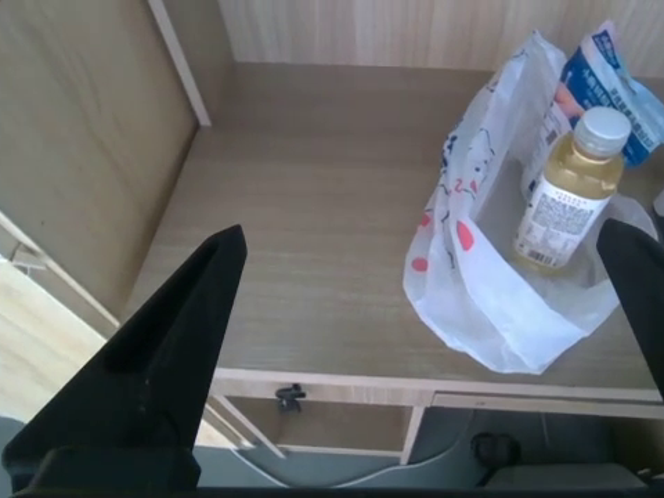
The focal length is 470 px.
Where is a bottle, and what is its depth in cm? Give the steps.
Position in the image: (576, 187)
Opposite edges: (542, 173), (605, 205)
Size in the image = √((605 − 542)² + (205 − 173)²) = 71 px
True size ≈ 5.9 cm
Distance = focal length × true size ÷ size in the image = 470 × 5.9 ÷ 71 = 39.1 cm
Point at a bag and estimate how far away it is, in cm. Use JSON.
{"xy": [511, 317], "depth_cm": 38.8}
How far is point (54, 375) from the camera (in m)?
0.630
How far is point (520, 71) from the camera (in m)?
0.456
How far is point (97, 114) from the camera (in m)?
0.425
